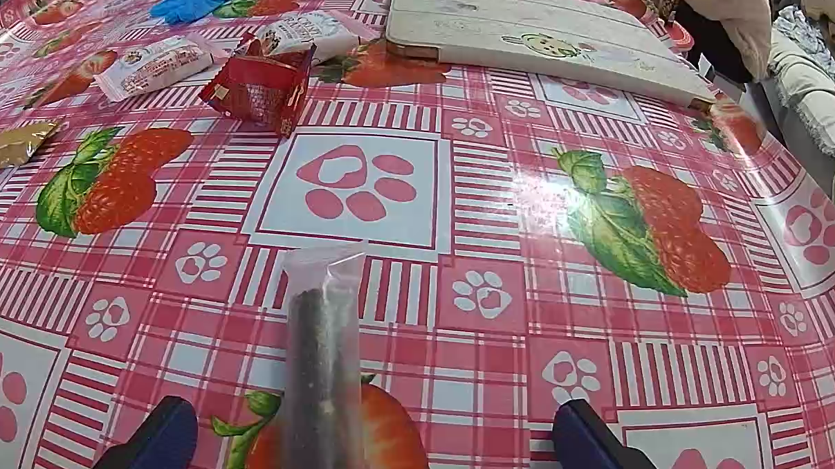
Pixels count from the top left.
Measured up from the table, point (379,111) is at 0 in.
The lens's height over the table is 5 in.
